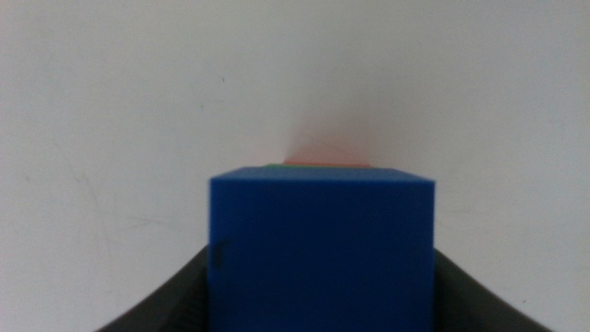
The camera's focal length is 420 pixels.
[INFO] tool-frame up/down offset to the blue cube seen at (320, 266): Up 0.6 in.
